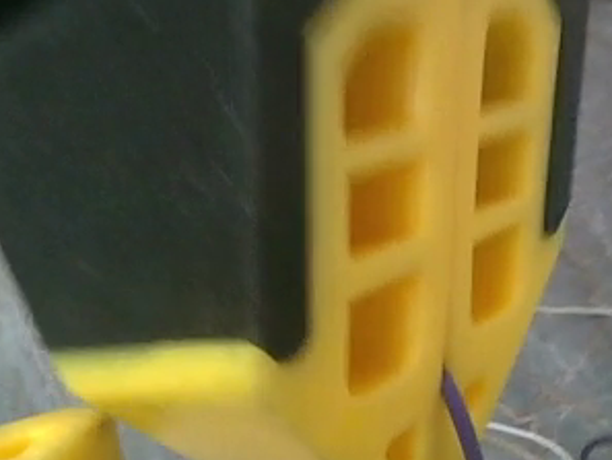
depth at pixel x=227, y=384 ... 68 mm
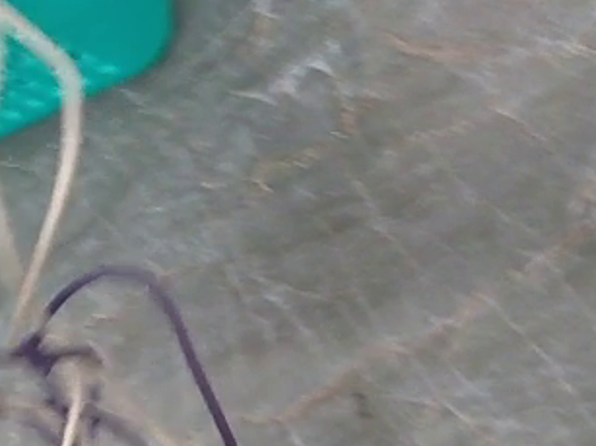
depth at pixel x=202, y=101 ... 249 mm
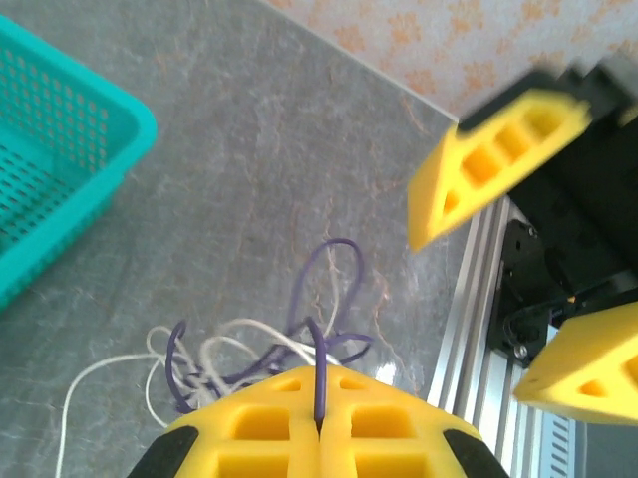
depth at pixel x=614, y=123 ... 136 mm
